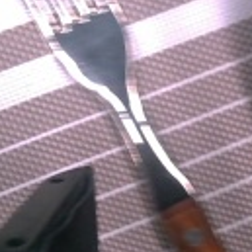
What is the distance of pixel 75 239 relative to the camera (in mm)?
82

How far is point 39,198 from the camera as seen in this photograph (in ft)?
0.282

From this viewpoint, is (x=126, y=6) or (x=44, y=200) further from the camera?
(x=126, y=6)

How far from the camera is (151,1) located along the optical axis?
5.62 inches

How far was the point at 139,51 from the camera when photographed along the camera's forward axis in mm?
143

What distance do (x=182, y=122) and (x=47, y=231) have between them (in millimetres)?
78

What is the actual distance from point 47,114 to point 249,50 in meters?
0.070

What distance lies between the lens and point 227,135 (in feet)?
0.462

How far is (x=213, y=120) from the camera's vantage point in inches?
5.56

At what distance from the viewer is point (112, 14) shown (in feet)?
0.469

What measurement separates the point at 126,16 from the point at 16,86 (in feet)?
0.138

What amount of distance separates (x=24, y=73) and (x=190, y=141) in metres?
0.058

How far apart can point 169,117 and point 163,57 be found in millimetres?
20

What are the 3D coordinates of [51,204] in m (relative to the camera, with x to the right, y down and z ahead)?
(-0.014, 0.015, 0.082)

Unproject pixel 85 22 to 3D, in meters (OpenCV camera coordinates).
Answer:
(-0.012, -0.033, 0.144)

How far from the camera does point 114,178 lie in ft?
0.473

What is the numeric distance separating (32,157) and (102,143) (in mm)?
23

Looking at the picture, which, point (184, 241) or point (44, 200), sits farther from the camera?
point (184, 241)

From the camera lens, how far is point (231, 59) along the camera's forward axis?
14.1 cm

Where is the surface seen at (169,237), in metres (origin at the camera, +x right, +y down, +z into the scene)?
(0.015, 0.038, 0.141)

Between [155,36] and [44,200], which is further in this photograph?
[155,36]
